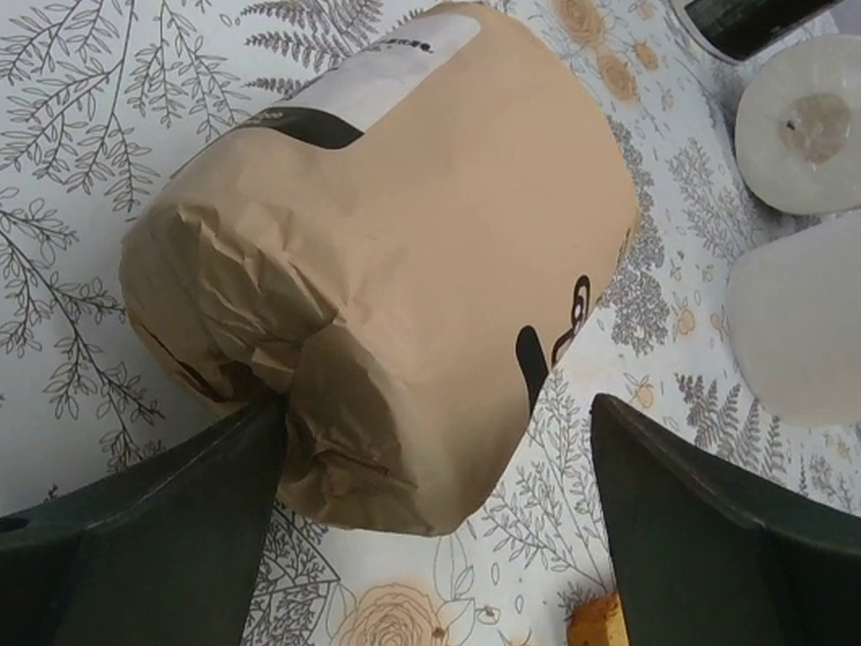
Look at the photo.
If we keep only the pixel columns to the left of the tan paper towel roll near (x=393, y=249)'s center, is the plain white paper-towel roll near (x=842, y=309)'s center kept? Answer: no
If the camera were centred on the tan paper towel roll near (x=393, y=249) and should pan to centre the plain white paper-towel roll near (x=842, y=309), which pan direction would be an error, left or right? Answer: left
If the plain white paper-towel roll near (x=842, y=309) and the tan paper towel roll near (x=393, y=249) were slid sideways until both sat on one line of sight from the camera, which would block the view of the other, the plain white paper-towel roll near (x=842, y=309) or the tan paper towel roll near (x=393, y=249)? Answer: the tan paper towel roll
